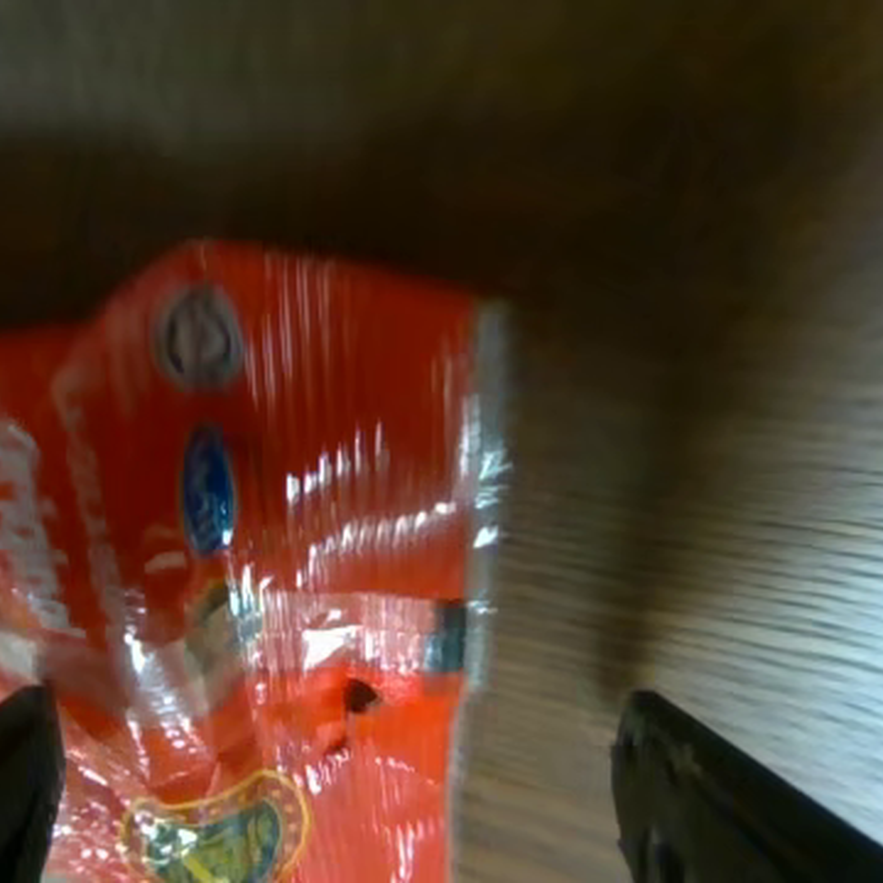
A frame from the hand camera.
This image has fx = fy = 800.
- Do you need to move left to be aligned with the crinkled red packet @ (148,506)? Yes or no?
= Yes
